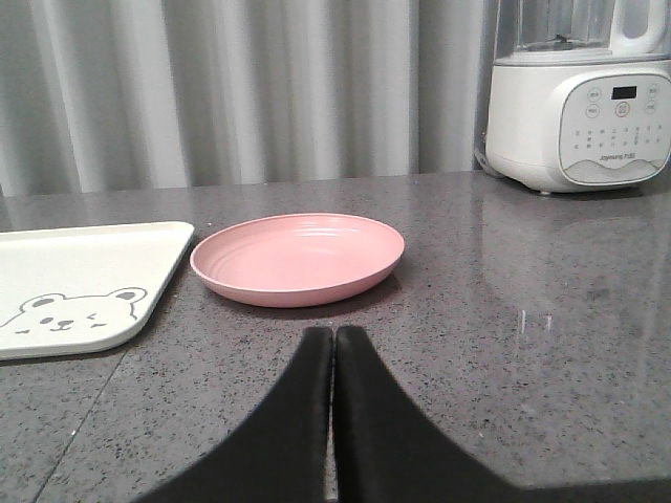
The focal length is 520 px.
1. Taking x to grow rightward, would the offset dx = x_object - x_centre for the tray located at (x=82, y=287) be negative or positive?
negative
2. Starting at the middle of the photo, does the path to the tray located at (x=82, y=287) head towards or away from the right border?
away from
